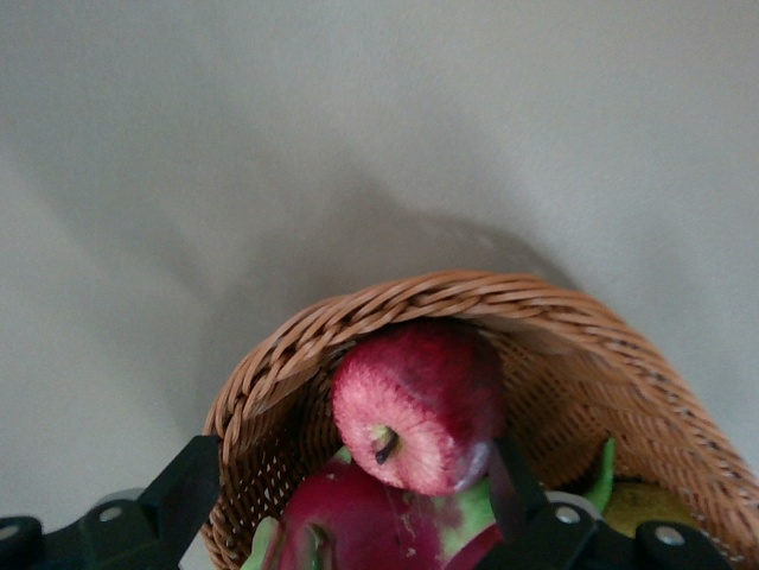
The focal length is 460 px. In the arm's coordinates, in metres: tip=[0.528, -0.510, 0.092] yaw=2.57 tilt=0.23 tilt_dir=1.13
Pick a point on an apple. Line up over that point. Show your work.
Apple: at (418, 403)
Going straight down, the gripper lands at: (356, 423)
Offset right in the picture ≈ 0.024 m
Offset up in the picture ≈ 0.015 m
Picture right, in the arm's axes = (cos(yaw), sin(yaw)) = (cos(2.57), sin(2.57)) = (-0.841, 0.541)
Picture up, in the arm's axes = (-sin(yaw), cos(yaw)) = (-0.541, -0.841)
Move = offset right × picture right + offset up × picture up = 0.024 × (-0.841, 0.541) + 0.015 × (-0.541, -0.841) = (-0.028, 0.000) m
Goal = tip + move = (0.528, -0.510) + (-0.028, 0.000) = (0.500, -0.510) m
Length of the move = √((-0.028)² + 0.000²) = 0.028 m
Lined up already (within 0.02 m)? 0.028 ≥ 0.02, so no
